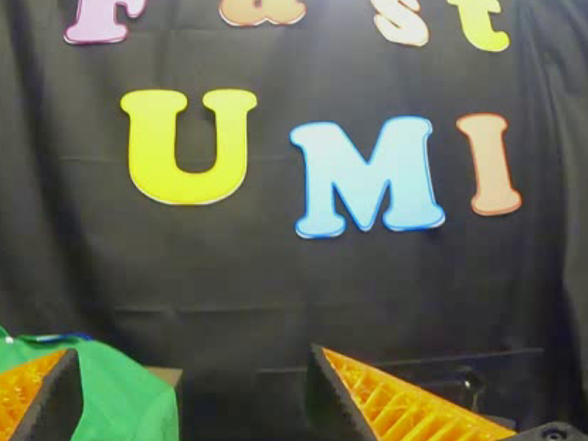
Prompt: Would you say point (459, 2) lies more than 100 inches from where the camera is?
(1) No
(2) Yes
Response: 1

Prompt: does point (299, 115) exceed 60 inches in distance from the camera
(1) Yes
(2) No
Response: 2

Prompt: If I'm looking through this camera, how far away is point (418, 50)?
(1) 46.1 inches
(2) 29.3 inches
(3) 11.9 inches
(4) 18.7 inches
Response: 1

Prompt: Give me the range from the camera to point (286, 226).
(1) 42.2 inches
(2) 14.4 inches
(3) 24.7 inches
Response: 1

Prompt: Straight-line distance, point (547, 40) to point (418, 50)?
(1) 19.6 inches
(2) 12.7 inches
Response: 1

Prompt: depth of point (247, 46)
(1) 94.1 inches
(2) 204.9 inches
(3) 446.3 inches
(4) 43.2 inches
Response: 4

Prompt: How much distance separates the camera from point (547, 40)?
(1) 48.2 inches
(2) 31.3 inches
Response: 1

